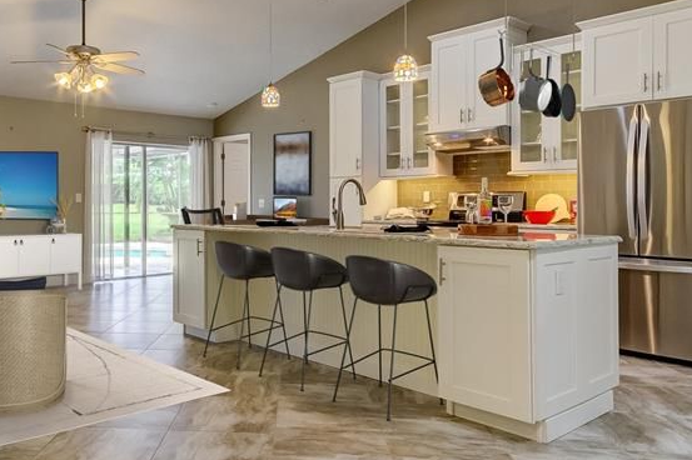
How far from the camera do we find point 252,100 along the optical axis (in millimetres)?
8949

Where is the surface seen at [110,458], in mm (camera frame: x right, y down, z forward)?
(-1066, 1030, 2768)

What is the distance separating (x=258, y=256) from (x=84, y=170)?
4953 millimetres

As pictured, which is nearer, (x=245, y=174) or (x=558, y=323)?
(x=558, y=323)

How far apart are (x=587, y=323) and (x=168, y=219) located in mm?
6985

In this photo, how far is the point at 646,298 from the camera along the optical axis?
202 inches

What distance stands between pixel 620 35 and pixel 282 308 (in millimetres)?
3382

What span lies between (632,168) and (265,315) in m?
2.98

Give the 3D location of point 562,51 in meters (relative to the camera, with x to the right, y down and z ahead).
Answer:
(1.86, -1.59, 5.88)

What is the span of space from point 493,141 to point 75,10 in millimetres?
4161

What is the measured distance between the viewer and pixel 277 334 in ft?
15.9

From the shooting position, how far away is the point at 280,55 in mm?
7751

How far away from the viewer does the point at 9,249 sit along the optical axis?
712cm

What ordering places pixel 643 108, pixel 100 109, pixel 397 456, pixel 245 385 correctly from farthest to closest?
pixel 100 109, pixel 643 108, pixel 245 385, pixel 397 456

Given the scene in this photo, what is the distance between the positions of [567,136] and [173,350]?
3.80 metres

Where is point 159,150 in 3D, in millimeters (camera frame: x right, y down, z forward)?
(-2807, -1193, 9066)

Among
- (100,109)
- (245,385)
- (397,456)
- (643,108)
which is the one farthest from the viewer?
(100,109)

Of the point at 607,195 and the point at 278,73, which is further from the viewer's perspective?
the point at 278,73

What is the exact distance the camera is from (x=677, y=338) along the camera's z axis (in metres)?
5.01

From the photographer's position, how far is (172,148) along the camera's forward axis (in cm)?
919

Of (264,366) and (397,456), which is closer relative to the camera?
(397,456)

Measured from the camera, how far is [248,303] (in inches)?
192

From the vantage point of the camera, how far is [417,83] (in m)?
6.96
